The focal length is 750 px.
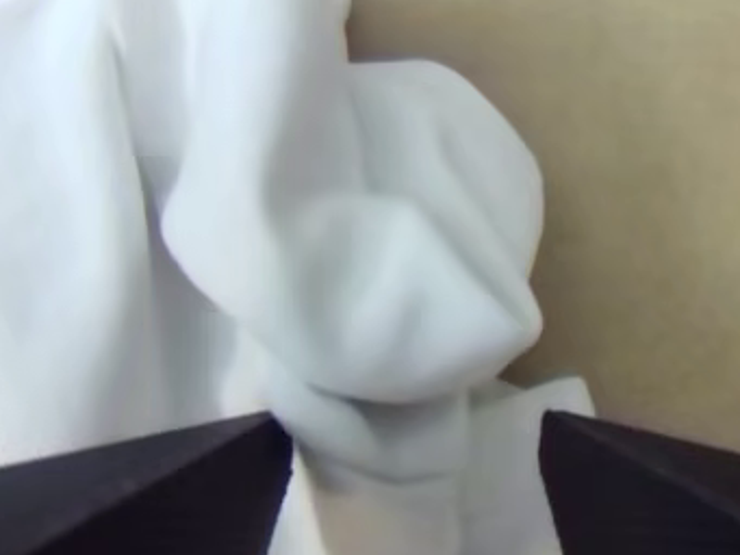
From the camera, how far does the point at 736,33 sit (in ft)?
0.576

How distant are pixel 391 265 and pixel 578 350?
8.9cm

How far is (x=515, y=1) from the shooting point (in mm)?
184

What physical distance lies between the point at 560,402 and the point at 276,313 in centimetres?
9.4

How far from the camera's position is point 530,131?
7.24 inches

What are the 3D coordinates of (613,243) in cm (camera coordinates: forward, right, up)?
(18.2, 6.1, 0.8)

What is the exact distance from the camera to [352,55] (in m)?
0.190

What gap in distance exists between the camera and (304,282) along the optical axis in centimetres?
11.0

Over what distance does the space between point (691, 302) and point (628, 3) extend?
3.18 inches

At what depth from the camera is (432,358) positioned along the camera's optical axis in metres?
0.112

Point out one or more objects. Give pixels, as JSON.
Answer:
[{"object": "shirt", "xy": [142, 155]}]

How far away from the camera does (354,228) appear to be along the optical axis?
4.49 inches

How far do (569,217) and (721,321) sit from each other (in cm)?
4.9

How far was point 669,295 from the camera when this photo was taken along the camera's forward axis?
0.592 feet

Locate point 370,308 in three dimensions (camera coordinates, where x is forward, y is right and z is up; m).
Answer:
(0.112, 0.000, -0.005)
